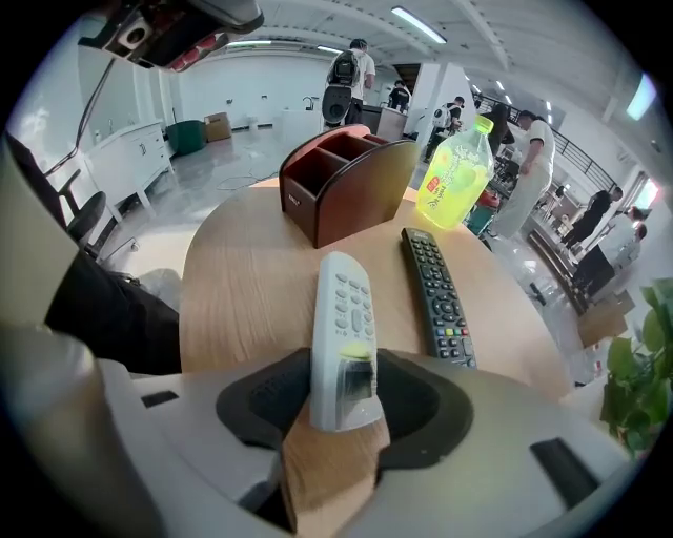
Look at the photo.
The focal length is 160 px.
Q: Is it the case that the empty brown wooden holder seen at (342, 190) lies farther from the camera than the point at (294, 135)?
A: No.
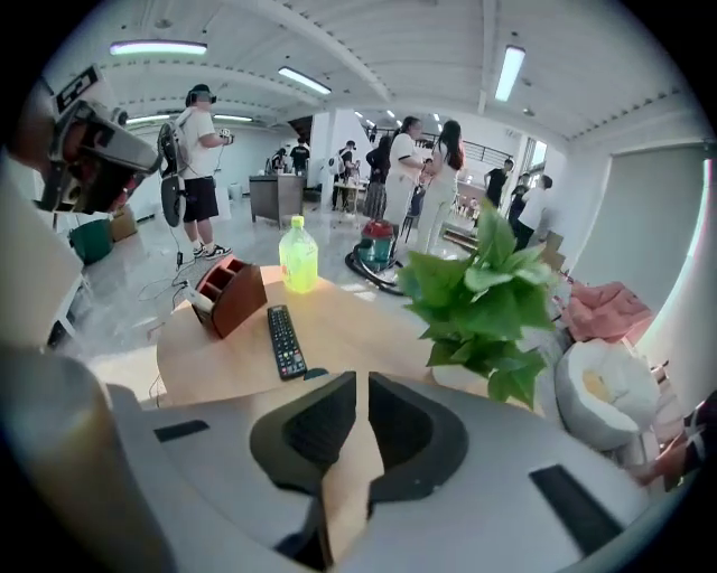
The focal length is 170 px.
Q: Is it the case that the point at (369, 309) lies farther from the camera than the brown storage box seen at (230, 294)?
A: Yes.
